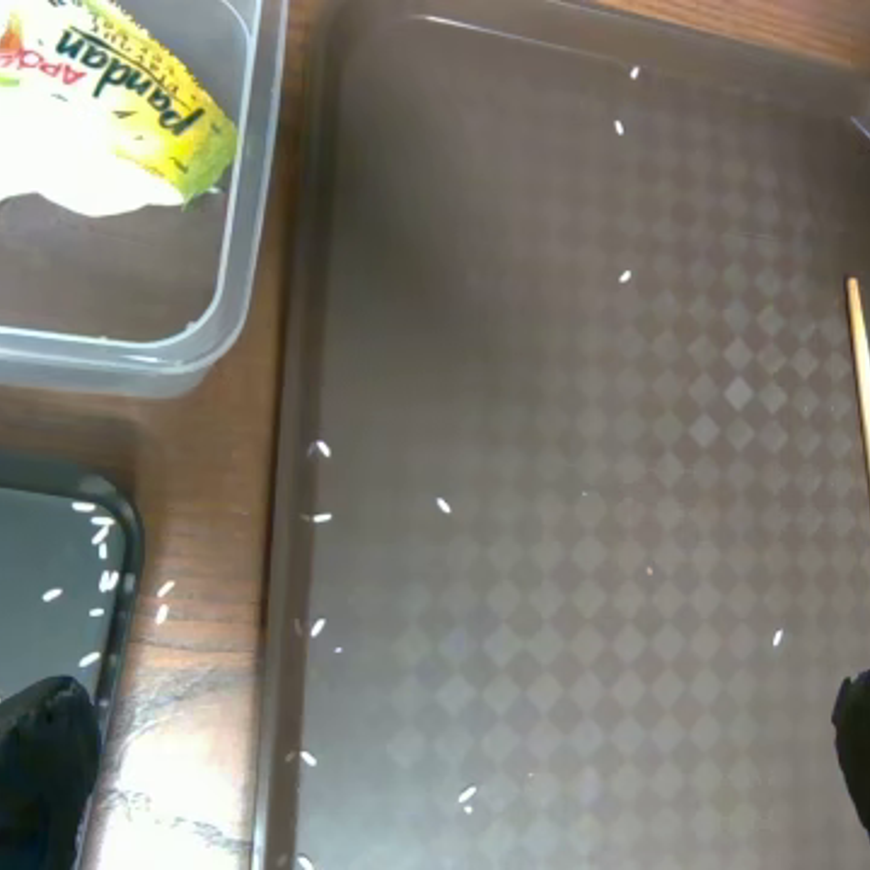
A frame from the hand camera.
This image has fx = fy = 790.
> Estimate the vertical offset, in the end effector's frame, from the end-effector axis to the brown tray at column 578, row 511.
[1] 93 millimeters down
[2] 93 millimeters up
1
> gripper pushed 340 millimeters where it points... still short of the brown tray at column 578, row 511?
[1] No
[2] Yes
1
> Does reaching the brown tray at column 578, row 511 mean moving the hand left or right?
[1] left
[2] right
2
